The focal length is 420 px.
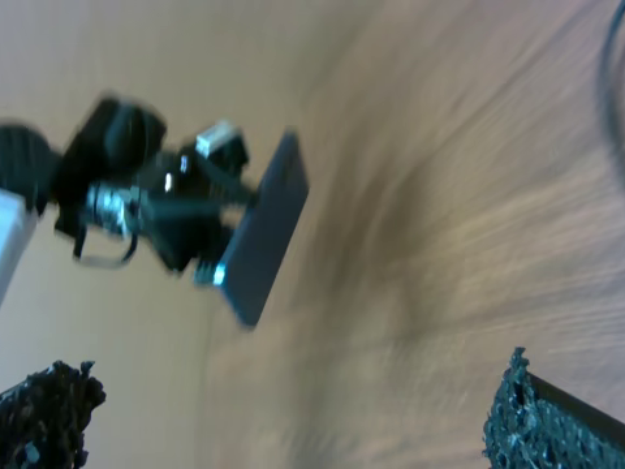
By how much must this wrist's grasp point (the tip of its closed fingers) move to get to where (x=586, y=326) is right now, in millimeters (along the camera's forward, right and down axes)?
(157, 164, 19)

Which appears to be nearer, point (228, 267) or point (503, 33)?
point (228, 267)

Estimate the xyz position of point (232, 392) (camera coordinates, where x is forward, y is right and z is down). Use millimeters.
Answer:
(763, -146, 288)

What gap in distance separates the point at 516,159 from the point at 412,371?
193 millimetres

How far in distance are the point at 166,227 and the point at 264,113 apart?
50.5 centimetres

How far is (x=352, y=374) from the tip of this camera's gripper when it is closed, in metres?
0.373

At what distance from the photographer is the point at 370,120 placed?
0.526 metres

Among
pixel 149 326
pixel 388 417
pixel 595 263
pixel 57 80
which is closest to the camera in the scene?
pixel 595 263

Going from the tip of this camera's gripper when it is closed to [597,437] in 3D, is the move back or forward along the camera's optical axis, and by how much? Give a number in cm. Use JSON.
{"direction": "back", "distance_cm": 2.8}

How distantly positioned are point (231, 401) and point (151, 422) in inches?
10.80

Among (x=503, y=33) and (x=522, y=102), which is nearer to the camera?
(x=522, y=102)

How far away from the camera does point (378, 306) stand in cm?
43.2

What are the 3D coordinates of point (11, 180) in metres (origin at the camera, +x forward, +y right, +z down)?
(0.327, -0.243, -0.043)

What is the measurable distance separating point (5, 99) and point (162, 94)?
312 millimetres

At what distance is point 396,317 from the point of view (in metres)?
0.404

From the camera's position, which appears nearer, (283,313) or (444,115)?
(444,115)

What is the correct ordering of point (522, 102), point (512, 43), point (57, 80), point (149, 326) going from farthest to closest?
point (149, 326) > point (57, 80) > point (512, 43) > point (522, 102)

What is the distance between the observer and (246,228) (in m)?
0.301

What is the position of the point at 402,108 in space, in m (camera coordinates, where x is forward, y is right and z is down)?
(0.466, 0.099, -0.138)

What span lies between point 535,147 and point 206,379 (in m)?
0.844

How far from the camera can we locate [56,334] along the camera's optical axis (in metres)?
0.879

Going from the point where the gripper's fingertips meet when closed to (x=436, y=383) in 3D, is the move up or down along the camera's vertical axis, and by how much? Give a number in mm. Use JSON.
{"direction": "down", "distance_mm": 85}

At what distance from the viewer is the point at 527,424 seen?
8.5cm

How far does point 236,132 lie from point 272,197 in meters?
0.096

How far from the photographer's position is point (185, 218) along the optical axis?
1.189ft

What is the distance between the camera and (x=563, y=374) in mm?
258

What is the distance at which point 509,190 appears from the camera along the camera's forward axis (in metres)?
0.319
